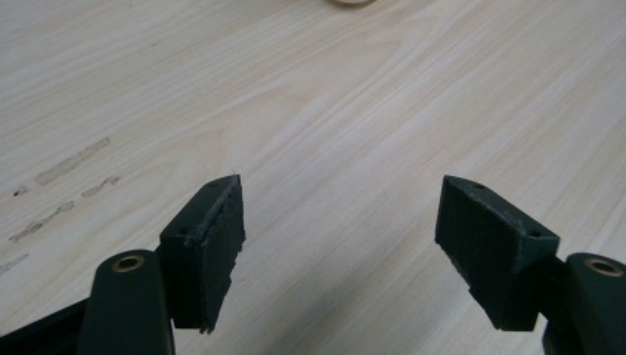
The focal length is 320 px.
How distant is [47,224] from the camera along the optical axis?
5.99 inches

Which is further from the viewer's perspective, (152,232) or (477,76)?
(477,76)

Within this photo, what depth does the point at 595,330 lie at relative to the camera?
0.052 meters

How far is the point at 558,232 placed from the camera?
15.3 centimetres

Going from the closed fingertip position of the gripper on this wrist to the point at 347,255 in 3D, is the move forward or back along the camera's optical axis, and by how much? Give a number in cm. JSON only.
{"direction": "forward", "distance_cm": 3.3}

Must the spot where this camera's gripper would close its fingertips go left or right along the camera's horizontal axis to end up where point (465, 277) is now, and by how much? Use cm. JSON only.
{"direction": "right", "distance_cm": 3.3}

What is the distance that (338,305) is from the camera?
13.6 centimetres

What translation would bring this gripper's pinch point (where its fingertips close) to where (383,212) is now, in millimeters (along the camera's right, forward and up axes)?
(25, 43, -9)

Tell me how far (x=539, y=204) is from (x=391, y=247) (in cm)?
8.0

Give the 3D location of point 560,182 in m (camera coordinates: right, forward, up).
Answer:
(0.129, 0.166, -0.003)

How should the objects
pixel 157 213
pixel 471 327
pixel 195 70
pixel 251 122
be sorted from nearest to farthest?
pixel 471 327, pixel 157 213, pixel 251 122, pixel 195 70

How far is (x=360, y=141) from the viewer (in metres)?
0.177

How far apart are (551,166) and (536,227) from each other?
12.7 cm

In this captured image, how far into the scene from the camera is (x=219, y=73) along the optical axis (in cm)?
20.2

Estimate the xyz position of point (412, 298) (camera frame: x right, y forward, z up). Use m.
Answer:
(0.043, 0.138, -0.052)

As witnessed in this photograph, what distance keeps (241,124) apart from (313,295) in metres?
0.100

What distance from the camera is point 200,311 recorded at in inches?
2.78

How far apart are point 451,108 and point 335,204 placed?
94 millimetres

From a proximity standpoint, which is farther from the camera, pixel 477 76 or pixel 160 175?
pixel 477 76

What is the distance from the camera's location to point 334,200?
16.0 cm

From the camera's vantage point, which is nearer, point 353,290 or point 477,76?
point 353,290

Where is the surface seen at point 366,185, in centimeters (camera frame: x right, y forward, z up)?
(2.7, 16.4, -0.4)

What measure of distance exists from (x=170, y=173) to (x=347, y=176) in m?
0.092

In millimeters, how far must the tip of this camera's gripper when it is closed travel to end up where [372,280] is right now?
50

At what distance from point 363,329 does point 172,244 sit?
9.5 cm

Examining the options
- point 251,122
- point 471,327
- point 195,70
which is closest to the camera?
point 471,327

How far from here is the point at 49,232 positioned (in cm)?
15.0
